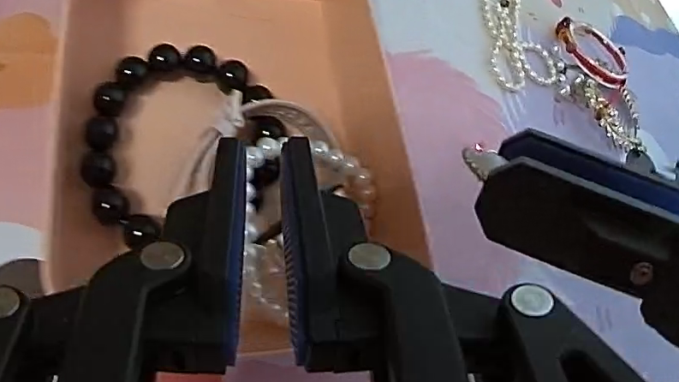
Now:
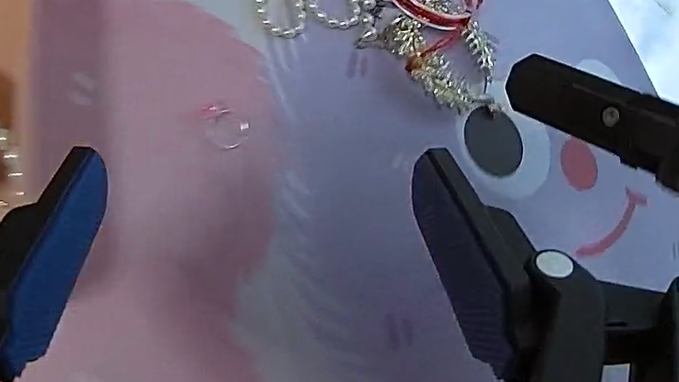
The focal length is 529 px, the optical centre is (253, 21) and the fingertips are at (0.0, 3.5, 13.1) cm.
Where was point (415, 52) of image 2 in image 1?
[599, 105]
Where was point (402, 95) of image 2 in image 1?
[589, 138]
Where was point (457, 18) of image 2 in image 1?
[620, 78]
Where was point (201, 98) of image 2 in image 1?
[467, 141]
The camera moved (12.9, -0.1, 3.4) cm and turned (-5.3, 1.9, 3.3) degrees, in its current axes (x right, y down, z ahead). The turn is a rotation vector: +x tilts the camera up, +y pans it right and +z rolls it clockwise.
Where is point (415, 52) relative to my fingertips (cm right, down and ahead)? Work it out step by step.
Same point in image 1: (599, 105)
Lens distortion: too large to triangulate
Estimated depth ≈ 25.1 cm
Right of the camera ≈ 8.0 cm
Down from the camera ≈ 1.5 cm
Offset = (right, down, depth) − fingertips = (8.0, 1.5, 25.1) − (0.0, 3.5, 13.1) = (8.0, -2.0, 12.0) cm
If I closed now, would that point be between the fingertips? no
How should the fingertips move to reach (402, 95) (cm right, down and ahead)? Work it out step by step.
Same point in image 1: (589, 138)
Lens distortion: too large to triangulate
Estimated depth ≈ 25.4 cm
Right of the camera ≈ 7.4 cm
Down from the camera ≈ 3.7 cm
Offset = (right, down, depth) − fingertips = (7.4, 3.7, 25.4) − (0.0, 3.5, 13.1) = (7.4, 0.2, 12.3) cm
If I closed now, would that point be between the fingertips? no
